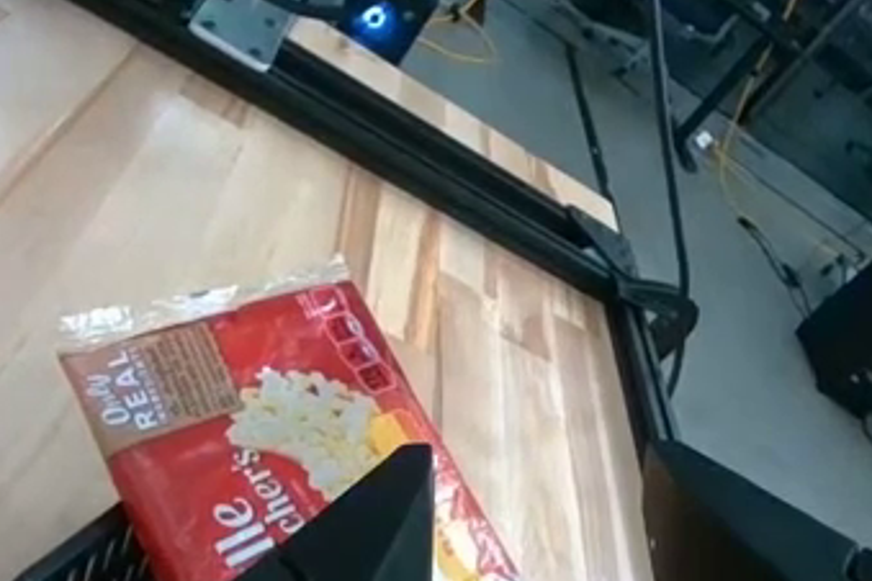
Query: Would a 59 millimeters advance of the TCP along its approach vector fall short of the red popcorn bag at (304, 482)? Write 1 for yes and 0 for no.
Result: 1
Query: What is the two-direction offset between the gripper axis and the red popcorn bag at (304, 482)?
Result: left 6.0 centimeters; down 6.2 centimeters
